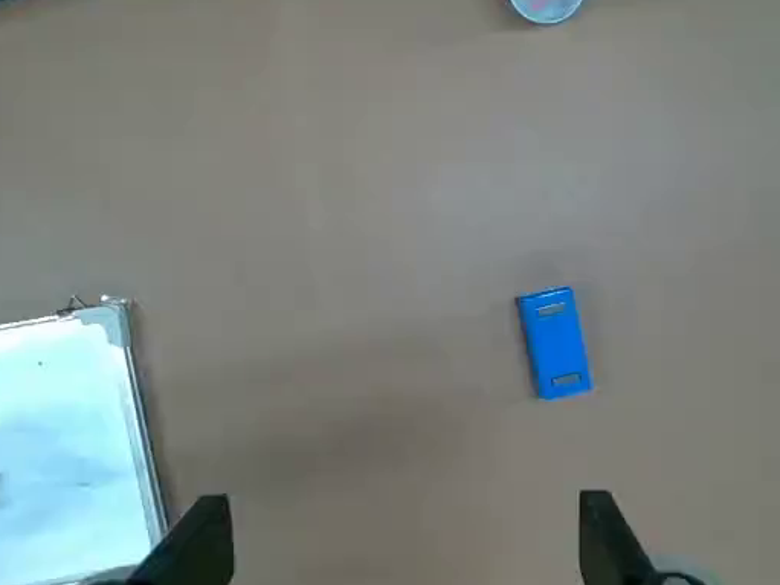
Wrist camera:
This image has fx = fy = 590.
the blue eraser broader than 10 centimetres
no
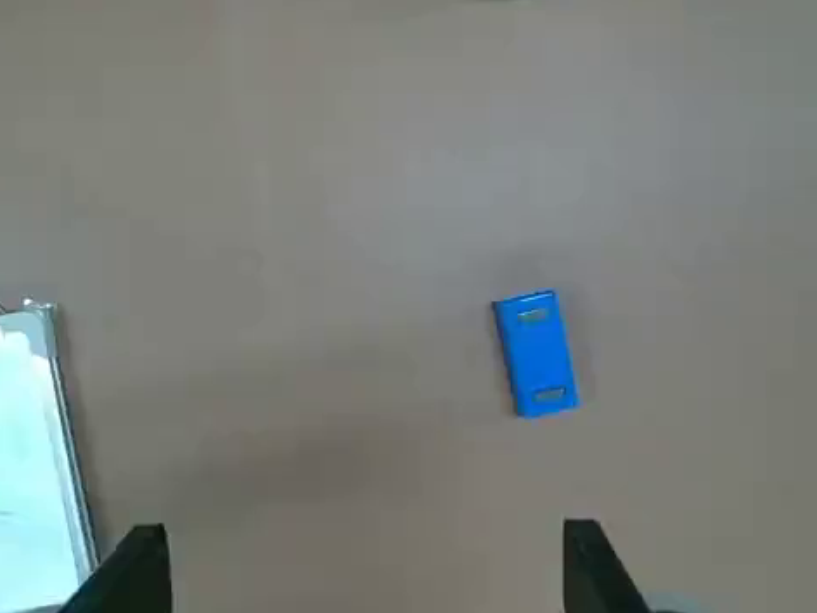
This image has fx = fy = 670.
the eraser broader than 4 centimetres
yes
